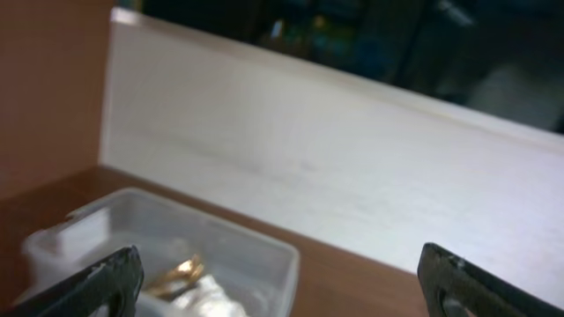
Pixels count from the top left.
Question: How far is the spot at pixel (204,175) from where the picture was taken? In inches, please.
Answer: About 27.6 in from the camera.

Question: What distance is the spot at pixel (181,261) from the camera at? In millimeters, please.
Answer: About 500 mm.

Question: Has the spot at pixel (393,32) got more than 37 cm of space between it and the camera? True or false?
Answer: True

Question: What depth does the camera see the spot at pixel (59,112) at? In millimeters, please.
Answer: It's 595 mm away.

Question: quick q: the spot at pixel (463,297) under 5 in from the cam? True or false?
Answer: True

